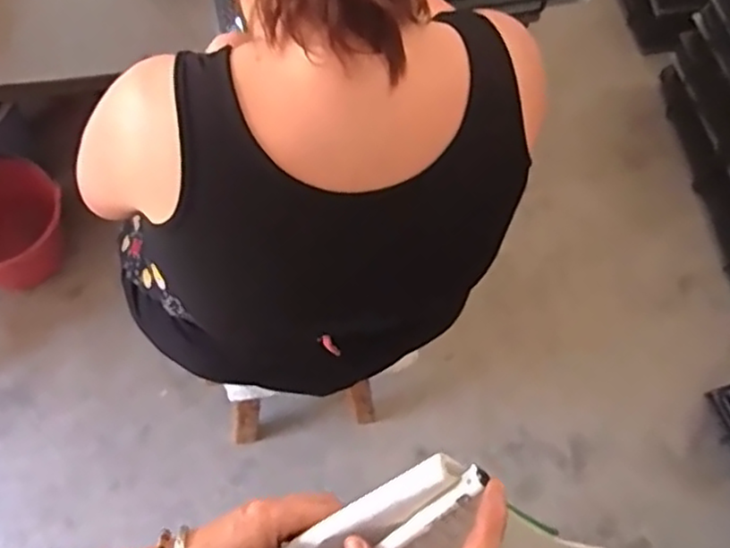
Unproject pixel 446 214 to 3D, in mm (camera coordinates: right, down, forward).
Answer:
(94, -69, 804)

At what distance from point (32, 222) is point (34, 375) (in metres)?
0.345

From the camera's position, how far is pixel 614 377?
159.3cm

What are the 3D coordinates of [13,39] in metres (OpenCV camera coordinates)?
(-0.592, -0.395, 1.112)

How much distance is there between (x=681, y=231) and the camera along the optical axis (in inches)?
68.40

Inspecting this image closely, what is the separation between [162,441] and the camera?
144.3 cm

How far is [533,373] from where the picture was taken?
63.01 inches

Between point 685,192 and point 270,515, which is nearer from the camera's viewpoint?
point 270,515

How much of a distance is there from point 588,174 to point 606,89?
250mm

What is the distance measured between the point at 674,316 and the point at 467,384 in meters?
0.521

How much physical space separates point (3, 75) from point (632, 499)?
1.455 m

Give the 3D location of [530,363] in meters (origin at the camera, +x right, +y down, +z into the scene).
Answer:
(0.377, 0.204, 1.610)

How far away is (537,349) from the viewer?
63.89 inches

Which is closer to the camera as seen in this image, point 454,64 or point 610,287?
point 454,64

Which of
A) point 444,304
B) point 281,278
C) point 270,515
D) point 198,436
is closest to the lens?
point 270,515

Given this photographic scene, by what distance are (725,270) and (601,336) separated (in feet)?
1.189

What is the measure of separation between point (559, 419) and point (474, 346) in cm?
23.9

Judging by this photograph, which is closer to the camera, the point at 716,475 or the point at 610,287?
the point at 716,475

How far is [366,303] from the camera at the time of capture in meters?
0.861

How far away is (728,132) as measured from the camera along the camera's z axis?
5.003ft

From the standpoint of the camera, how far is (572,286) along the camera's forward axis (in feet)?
5.489

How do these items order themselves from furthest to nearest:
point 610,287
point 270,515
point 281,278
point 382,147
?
point 610,287 → point 281,278 → point 382,147 → point 270,515

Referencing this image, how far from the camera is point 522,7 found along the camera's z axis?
3.798 ft
